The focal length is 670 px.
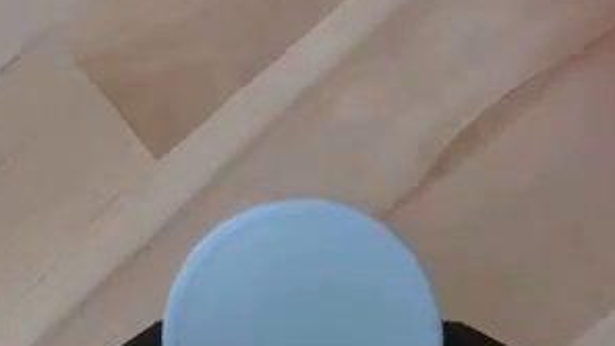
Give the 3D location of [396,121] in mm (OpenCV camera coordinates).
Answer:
(20, -12, 160)

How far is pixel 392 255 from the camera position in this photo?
0.085 meters

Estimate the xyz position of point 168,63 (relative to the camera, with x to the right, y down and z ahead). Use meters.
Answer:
(-0.034, -0.026, 0.163)

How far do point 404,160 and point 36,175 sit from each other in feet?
0.289

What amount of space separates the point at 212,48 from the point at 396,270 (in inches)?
3.76

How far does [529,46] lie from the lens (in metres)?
0.163

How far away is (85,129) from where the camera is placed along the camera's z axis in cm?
16.0

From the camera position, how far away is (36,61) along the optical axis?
0.535ft

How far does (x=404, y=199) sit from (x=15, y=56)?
10.1 cm

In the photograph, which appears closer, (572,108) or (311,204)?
(311,204)

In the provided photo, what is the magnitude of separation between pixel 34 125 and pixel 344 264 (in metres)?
0.108

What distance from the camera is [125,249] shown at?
155 mm

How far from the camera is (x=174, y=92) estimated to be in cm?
16.1

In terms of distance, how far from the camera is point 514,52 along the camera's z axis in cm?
16.3

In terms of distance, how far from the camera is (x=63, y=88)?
0.162 metres

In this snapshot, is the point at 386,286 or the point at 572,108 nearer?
the point at 386,286
